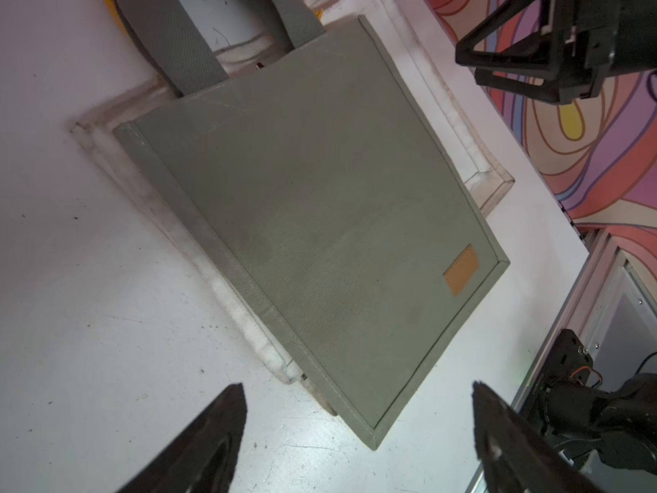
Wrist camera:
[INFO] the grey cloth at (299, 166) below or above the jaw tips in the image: above
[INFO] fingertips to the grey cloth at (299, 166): 20 centimetres
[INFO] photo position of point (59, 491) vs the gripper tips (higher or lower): lower
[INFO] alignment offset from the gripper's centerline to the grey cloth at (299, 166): left by 5 centimetres, up by 3 centimetres
